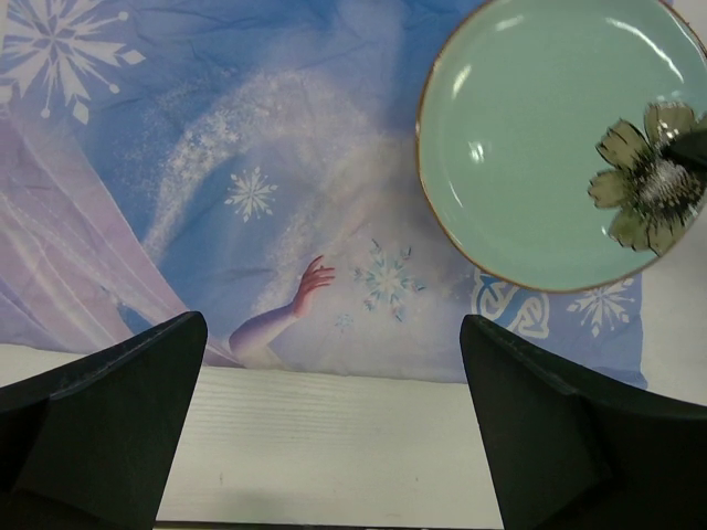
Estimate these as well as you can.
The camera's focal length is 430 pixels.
- Suppose a robot drags the plate at pixel x=544, y=94 a little to the right. Relative to the image, is that toward the centre or away from the centre?
- away from the centre
- Which side of the frame should the arm head for if it wants to touch the cloth at pixel x=197, y=148: left or right?
- left
- If the plate at pixel x=544, y=94 slid sideways at a constant speed, which way, left or right, would get it out of the photo later?
- left
